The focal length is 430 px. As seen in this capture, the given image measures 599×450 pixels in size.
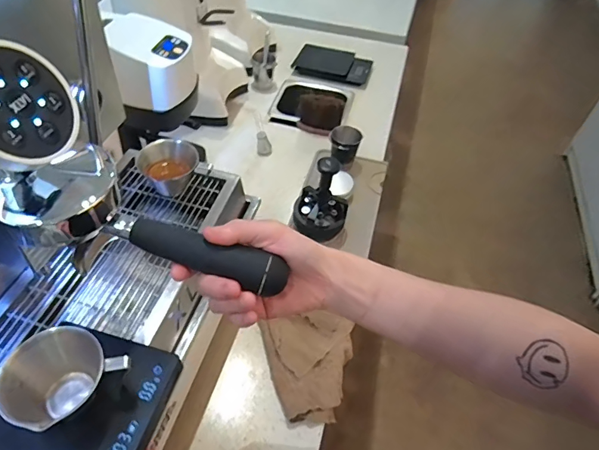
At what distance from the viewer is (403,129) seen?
2.34 metres

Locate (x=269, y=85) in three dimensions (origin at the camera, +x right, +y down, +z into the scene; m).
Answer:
(-0.072, -0.330, 1.014)

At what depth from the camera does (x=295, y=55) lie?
1.12 meters

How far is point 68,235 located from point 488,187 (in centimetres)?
216.3

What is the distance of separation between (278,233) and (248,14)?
35.28 inches

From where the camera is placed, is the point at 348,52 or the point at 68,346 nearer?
the point at 68,346

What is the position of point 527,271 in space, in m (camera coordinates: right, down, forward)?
(0.954, 0.195, 1.897)

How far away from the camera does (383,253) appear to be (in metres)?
1.71

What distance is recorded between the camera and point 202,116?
88.5cm

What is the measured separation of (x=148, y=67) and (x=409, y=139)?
1.92 meters

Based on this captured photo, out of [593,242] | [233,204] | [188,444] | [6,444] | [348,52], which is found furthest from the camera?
[593,242]

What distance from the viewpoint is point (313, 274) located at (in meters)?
0.35

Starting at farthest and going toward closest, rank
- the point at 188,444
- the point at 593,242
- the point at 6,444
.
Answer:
the point at 593,242 → the point at 188,444 → the point at 6,444

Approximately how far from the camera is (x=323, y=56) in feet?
3.55

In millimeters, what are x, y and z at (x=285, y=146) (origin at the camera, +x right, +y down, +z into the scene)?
(-30, -165, 903)

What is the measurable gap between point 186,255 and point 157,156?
0.24 meters

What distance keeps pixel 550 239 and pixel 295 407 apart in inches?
68.82

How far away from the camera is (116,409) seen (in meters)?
0.34

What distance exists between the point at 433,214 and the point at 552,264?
50.9 centimetres

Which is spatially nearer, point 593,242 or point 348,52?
point 348,52

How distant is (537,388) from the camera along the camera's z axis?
1.099 feet

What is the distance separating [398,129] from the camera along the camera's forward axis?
2.30 metres

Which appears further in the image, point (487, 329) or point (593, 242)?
point (593, 242)
